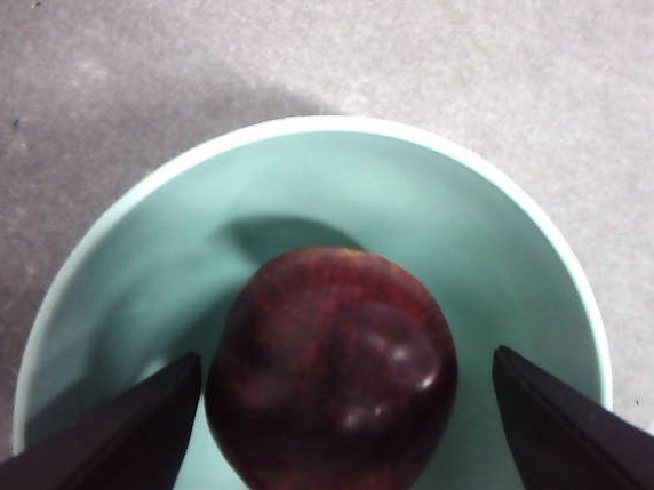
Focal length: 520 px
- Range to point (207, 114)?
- approximately 15.7 cm
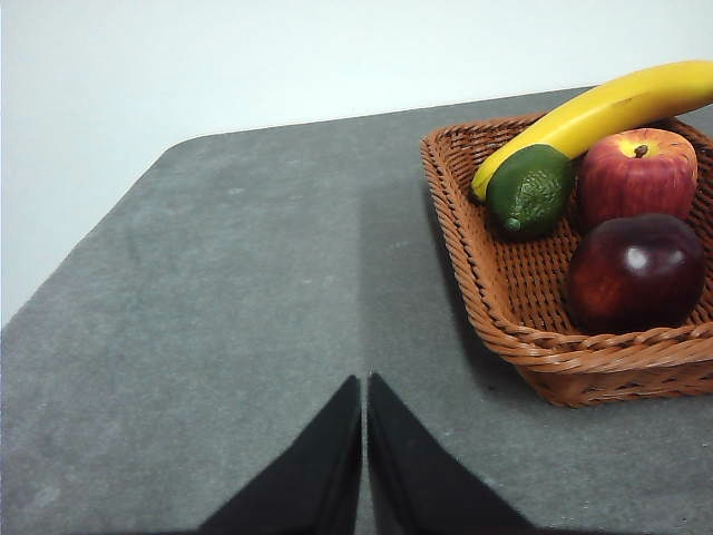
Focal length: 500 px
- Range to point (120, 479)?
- approximately 25.1 cm
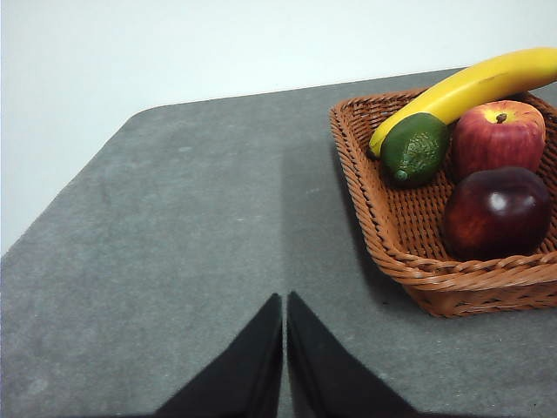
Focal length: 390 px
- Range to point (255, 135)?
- approximately 55.4 cm
